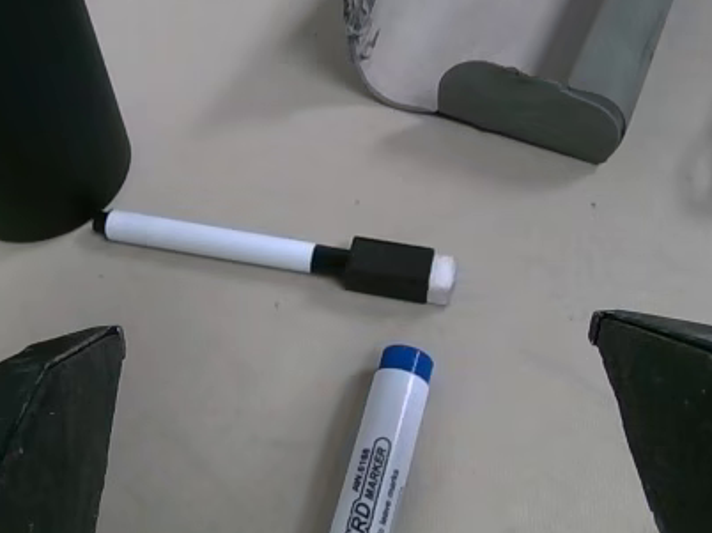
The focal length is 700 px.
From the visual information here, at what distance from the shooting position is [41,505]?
6.8 centimetres

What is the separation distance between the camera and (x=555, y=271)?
0.20m

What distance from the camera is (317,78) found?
23.9 cm

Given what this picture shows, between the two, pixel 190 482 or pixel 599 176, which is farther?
pixel 599 176

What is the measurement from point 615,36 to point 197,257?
138 millimetres

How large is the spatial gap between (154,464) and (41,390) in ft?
0.34

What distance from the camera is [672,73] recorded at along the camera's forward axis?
0.24m

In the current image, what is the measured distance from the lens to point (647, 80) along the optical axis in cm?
23.5

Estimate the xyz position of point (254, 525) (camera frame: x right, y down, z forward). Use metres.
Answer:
(-0.024, 0.060, 0.161)

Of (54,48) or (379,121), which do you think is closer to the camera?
(54,48)

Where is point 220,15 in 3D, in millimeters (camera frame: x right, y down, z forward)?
(-50, -94, 257)

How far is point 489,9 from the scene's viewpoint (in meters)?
0.26

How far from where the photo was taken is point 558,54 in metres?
0.24

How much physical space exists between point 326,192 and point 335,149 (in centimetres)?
1.7

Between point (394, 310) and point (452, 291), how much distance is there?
0.053 ft

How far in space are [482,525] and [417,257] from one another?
67 millimetres

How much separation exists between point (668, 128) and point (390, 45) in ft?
0.30

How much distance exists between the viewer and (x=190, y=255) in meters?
0.20

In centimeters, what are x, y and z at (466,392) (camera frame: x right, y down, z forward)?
(2.7, 3.1, 17.7)

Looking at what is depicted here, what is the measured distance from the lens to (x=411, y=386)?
0.536 ft
